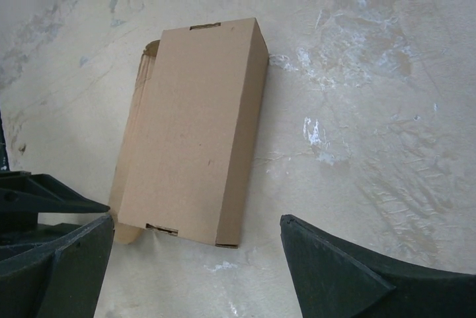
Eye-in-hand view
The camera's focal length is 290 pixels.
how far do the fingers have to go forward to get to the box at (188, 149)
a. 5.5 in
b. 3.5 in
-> b. 3.5 in
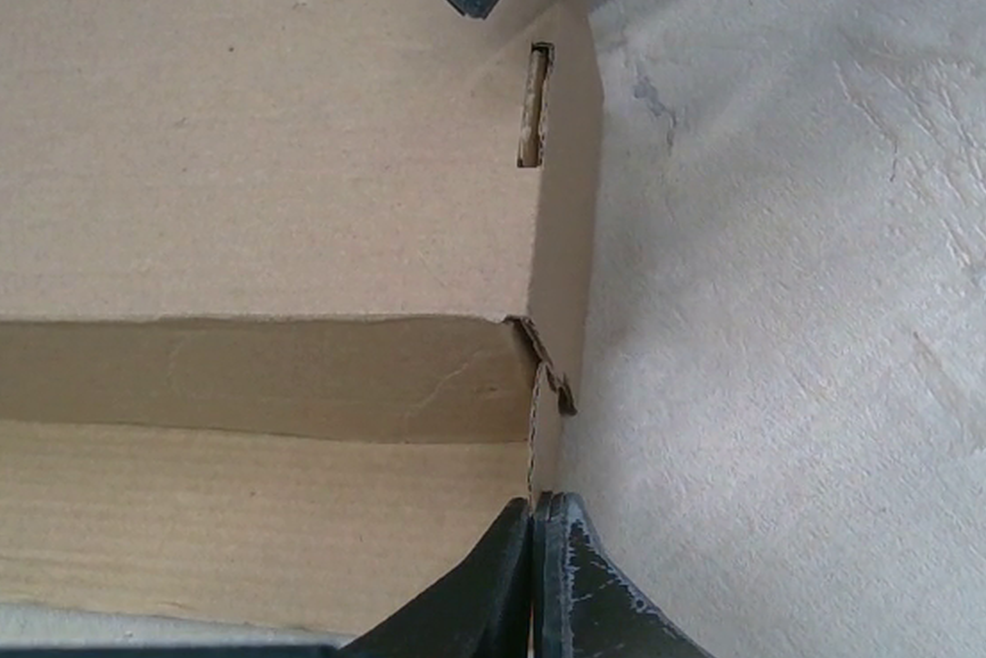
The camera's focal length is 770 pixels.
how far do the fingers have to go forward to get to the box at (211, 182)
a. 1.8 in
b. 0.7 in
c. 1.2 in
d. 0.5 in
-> a. 1.8 in
